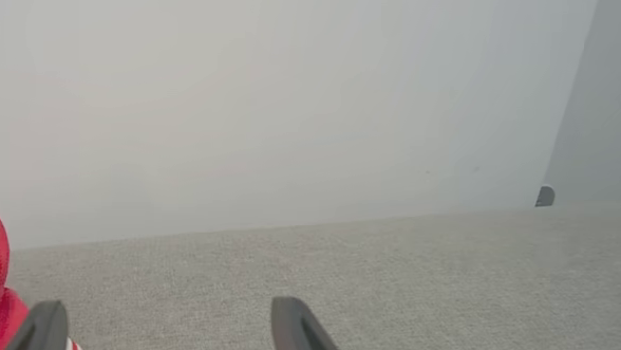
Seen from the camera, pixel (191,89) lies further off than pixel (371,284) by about 0.25 m.
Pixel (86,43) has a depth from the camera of 0.55 m.
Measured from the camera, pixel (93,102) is 0.58 m away.
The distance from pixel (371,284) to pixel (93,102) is 0.40 m.
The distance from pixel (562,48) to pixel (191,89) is 0.46 m.
